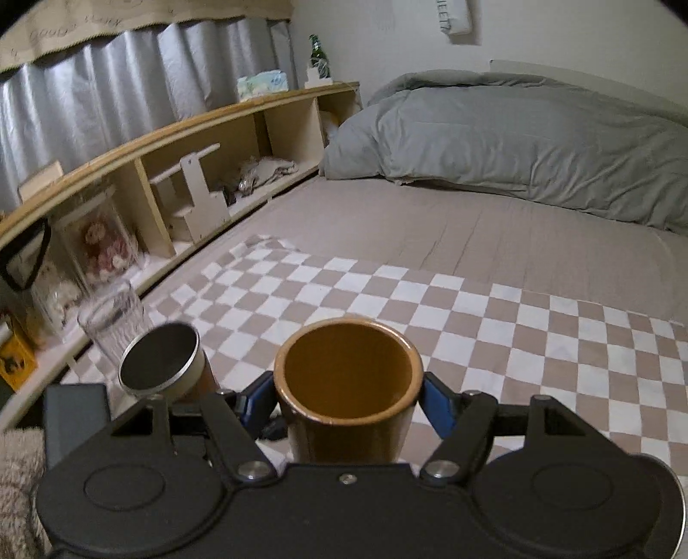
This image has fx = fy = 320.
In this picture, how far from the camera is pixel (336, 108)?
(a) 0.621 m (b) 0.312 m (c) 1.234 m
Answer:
c
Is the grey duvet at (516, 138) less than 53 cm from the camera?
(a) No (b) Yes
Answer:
a
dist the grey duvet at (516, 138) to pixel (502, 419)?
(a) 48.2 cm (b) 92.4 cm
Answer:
b
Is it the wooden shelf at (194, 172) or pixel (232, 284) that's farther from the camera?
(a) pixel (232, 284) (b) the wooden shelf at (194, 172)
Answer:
b
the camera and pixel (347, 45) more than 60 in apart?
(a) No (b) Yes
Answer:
a
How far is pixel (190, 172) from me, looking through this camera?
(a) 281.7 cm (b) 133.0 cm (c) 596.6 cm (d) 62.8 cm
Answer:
d
